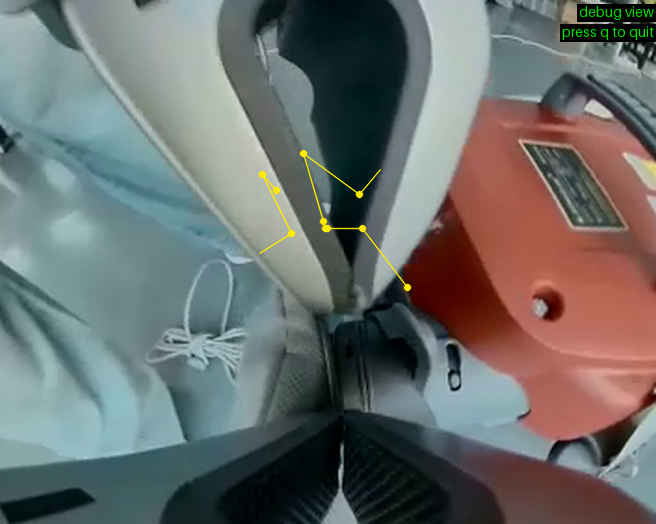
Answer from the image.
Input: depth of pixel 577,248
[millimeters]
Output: 94 millimetres, roughly.
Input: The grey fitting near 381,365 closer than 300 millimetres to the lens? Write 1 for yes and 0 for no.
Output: 1
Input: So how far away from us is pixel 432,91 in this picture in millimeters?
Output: 74 millimetres.
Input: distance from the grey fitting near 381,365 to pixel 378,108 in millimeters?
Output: About 107 millimetres, straight-line.
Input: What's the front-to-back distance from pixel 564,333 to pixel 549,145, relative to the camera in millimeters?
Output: 45 millimetres behind.
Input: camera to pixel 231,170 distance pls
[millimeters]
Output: About 75 millimetres from the camera.
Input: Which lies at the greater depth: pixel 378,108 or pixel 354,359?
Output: I'd go with pixel 354,359.
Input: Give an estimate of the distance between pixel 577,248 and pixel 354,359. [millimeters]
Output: Approximately 111 millimetres.
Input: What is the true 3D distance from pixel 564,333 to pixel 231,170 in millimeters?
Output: Best guess: 123 millimetres.
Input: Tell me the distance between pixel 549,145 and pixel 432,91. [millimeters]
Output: It's about 106 millimetres.
